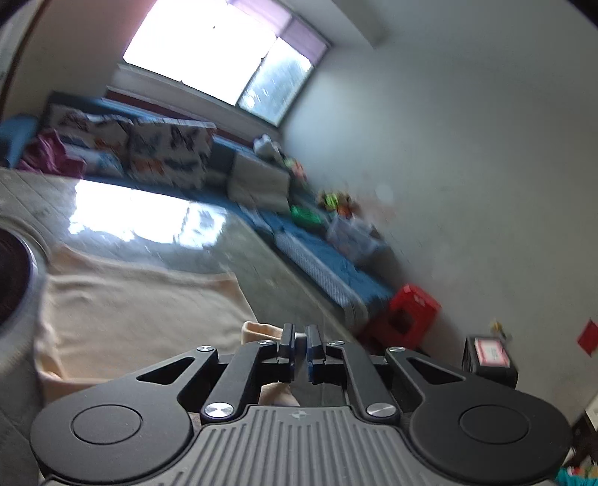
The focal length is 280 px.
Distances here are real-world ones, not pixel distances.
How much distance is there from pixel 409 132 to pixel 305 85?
1.55 m

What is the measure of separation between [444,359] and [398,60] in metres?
2.73

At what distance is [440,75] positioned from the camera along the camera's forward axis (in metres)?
1.81

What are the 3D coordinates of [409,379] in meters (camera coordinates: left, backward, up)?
(-0.033, -0.074, -0.035)

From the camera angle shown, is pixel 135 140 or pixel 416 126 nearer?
pixel 135 140

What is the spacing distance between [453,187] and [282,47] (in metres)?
2.33

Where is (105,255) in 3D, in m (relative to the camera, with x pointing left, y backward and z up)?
(0.279, -0.326, 0.011)

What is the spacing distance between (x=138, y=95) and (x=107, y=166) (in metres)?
0.93

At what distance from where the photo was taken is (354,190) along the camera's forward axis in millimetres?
2390

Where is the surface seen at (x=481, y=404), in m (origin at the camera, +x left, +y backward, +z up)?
(-0.046, -0.053, -0.036)

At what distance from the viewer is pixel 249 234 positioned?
0.68 meters

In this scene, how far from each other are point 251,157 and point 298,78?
4.971 feet

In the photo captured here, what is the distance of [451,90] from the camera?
1.76 meters

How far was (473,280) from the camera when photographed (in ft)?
5.58

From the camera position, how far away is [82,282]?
0.25 metres

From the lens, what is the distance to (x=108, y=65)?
3.695ft

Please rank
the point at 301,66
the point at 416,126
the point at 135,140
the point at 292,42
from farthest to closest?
1. the point at 301,66
2. the point at 292,42
3. the point at 416,126
4. the point at 135,140

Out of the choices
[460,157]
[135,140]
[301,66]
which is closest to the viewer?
[135,140]

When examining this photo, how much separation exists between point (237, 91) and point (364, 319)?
256.9 cm

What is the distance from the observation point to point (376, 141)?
7.406ft

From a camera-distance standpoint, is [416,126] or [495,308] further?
[416,126]

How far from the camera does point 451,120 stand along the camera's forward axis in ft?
5.90

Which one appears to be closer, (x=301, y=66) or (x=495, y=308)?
(x=495, y=308)
